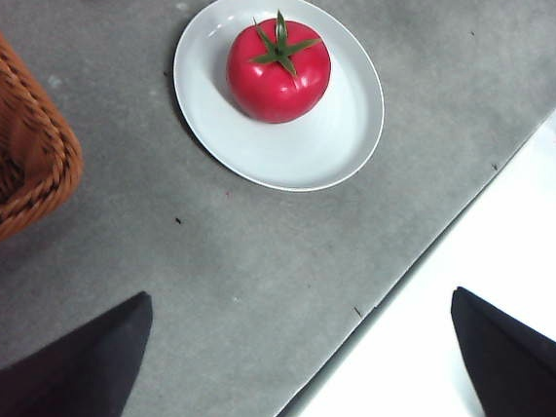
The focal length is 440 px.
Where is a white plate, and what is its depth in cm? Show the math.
Pixel: (308, 153)
Edges: (200, 12), (357, 169)
Size in pixels = sqrt((357 - 200)**2 + (169 - 12)**2) = 222 px
Actual size ~ 18.9 cm
Depth = focal length * actual size / size in pixels = 440 * 18.9 / 222 = 37.5 cm
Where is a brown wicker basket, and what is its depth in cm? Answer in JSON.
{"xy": [33, 153], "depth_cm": 27.2}
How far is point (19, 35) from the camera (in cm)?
33.0
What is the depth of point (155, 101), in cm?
35.3
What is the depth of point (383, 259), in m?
0.383
